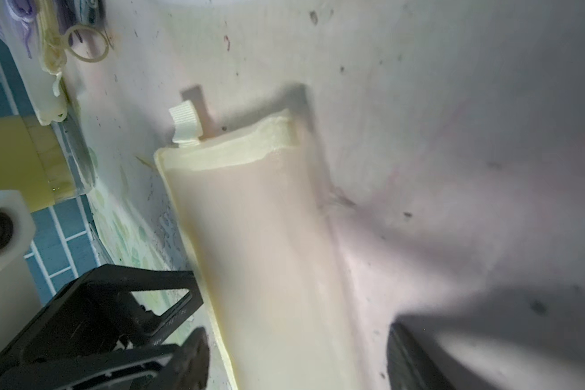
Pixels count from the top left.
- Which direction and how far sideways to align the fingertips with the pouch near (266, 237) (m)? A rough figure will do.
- From here, 0.01 m to the left.
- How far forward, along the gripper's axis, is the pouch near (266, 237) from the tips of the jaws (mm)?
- About 36 mm along the axis.
